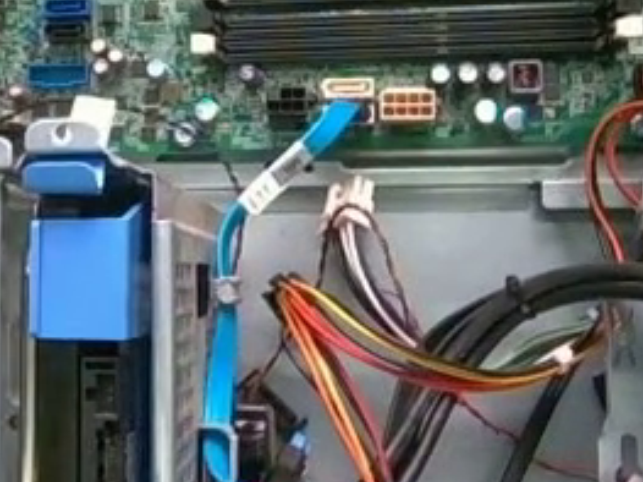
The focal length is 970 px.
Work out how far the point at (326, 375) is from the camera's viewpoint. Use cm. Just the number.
29.0
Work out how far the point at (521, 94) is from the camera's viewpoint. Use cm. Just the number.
34.1
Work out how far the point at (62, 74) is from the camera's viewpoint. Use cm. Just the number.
34.7
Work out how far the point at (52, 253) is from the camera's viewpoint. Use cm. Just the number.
20.6
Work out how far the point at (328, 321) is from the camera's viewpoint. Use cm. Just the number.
29.2
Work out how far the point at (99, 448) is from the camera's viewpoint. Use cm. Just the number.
20.9
